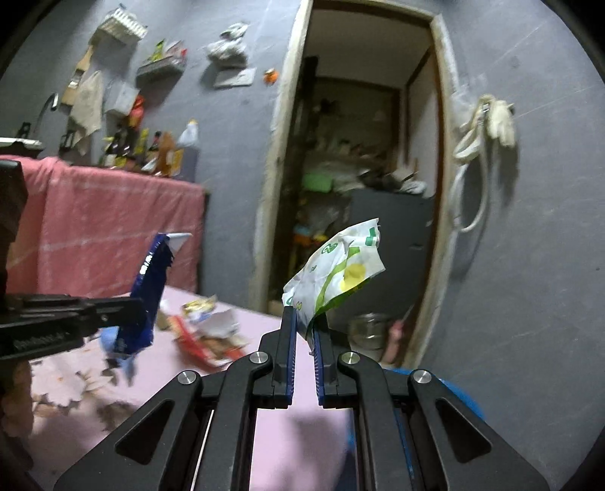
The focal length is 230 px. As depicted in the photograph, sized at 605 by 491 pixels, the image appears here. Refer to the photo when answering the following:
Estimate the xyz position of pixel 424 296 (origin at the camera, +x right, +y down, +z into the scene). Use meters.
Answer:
(0.530, 0.190, 0.871)

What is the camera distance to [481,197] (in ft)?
2.232

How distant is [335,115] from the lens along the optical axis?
193.1 centimetres

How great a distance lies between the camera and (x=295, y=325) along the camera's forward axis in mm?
105

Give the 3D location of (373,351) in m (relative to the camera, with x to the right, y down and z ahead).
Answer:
(0.359, 0.486, 1.013)

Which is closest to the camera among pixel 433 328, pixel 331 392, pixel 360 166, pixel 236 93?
pixel 331 392

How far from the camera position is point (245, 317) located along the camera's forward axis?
1.386ft

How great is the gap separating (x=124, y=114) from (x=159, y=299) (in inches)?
41.35

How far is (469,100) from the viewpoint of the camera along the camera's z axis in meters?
0.610

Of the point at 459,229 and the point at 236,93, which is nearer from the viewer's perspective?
the point at 459,229

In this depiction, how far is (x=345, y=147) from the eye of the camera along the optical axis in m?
1.979

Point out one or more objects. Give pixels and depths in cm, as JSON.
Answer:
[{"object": "crumpled white-and-green wrapper", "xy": [340, 271], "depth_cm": 10.0}]

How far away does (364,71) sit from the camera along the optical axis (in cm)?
162.7

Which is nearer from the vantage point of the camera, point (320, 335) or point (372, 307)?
point (320, 335)

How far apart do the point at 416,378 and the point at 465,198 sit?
3.088ft

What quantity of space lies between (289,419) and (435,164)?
1.508 metres

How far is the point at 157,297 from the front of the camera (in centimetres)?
16.9

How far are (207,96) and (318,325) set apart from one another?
3.437 feet
